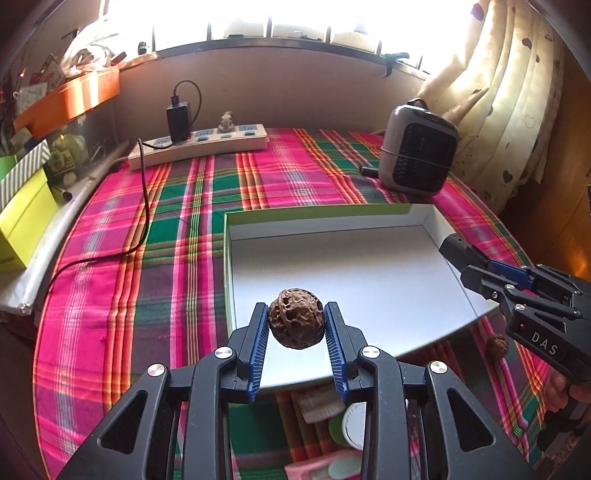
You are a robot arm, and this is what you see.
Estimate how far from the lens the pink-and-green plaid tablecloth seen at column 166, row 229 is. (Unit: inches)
Close to 8.7 in.
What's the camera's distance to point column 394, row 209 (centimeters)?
Its depth is about 23.1 cm.
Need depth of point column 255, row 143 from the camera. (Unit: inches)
The depth is 13.9 in.
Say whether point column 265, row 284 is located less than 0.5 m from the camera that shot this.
yes
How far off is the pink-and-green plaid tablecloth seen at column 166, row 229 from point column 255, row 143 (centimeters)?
Straight line: 21.9 cm.
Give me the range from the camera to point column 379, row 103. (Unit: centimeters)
Somewhere near 48.0 cm.
